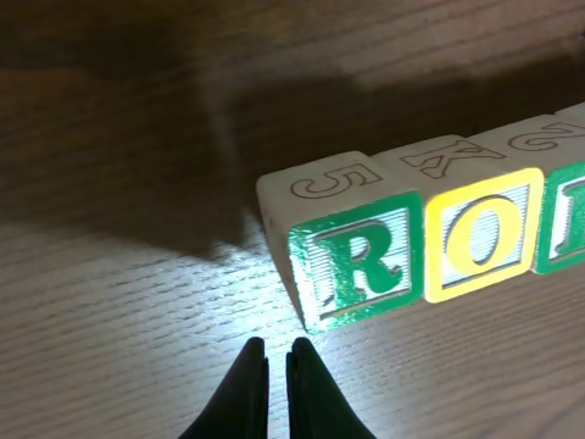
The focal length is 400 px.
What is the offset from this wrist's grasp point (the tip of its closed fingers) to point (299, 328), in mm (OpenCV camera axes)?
(7, 2, 37)

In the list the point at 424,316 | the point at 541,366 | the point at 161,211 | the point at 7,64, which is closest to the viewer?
the point at 7,64

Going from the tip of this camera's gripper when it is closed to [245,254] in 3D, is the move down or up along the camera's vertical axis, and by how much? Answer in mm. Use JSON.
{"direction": "up", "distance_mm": 24}

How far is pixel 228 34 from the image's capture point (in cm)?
9.0

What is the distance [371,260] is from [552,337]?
13.5cm

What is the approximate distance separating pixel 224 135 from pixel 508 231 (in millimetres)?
73

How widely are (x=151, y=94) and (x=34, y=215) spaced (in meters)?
0.041

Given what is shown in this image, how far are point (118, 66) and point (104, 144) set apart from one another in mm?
18

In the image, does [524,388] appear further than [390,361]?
Yes

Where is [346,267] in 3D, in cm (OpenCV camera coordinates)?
(1.2, 1.1, 8.7)

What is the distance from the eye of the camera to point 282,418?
0.486ft

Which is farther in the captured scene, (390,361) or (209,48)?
(390,361)

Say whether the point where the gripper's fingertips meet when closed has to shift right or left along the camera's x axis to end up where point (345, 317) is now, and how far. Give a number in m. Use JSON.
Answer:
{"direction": "right", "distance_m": 0.018}

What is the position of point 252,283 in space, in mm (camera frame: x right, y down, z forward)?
(-12, 19, 119)

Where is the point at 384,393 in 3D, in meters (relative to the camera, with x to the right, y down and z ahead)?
(0.037, 0.069, 0.159)

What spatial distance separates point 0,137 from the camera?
3.33 inches

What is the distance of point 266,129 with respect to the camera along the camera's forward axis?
101mm

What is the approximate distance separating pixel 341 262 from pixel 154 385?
8.1cm

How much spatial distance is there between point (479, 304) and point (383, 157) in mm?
81

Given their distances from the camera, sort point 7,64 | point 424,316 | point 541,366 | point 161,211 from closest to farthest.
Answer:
point 7,64, point 161,211, point 424,316, point 541,366

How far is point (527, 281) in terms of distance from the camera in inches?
6.08

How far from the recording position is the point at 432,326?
15.0cm

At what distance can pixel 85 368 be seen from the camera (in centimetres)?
11.6

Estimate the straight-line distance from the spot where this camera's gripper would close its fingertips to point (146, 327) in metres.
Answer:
0.043

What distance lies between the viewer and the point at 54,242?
0.097 metres

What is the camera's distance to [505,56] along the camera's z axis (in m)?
0.112

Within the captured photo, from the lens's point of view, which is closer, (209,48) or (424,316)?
(209,48)
